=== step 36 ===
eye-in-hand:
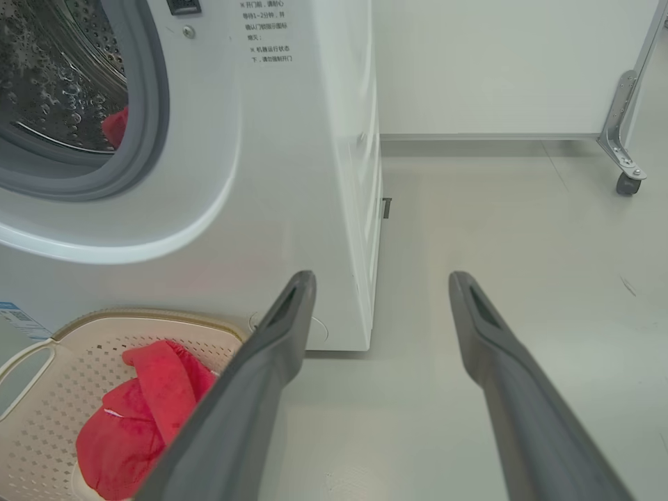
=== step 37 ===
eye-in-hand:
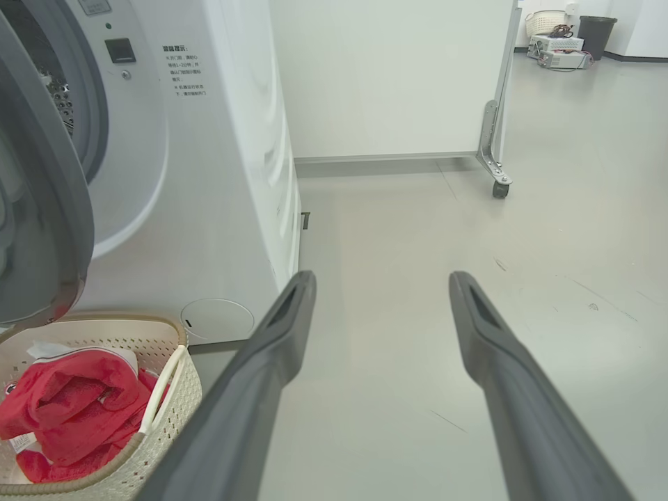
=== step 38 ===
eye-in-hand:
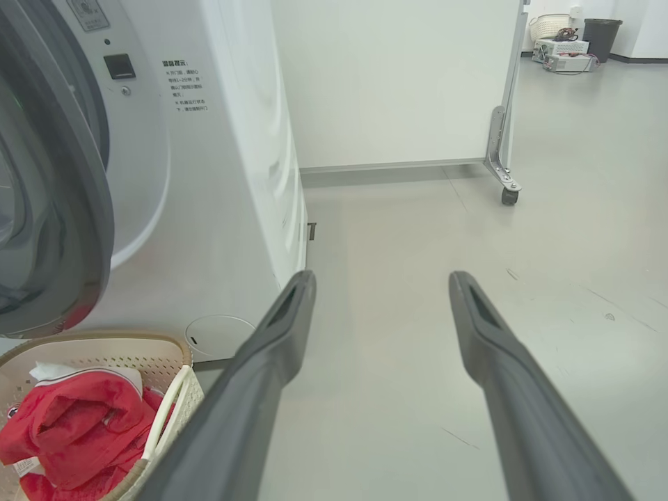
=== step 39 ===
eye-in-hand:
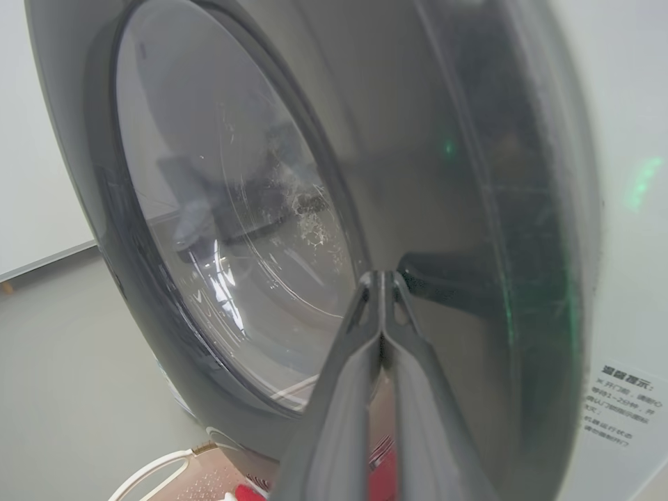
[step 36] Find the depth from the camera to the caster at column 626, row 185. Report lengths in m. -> 0.717 m
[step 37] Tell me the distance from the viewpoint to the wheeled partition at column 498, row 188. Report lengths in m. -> 0.949 m
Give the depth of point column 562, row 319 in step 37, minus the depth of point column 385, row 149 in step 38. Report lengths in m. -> -0.420 m
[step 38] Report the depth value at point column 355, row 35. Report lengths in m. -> 0.861 m
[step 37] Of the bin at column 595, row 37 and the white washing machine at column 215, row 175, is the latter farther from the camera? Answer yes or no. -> No
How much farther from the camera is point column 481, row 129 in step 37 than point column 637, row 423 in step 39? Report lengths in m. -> 0.870 m
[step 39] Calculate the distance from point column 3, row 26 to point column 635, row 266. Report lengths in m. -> 1.025 m
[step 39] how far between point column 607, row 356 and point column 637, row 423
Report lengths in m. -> 0.041 m
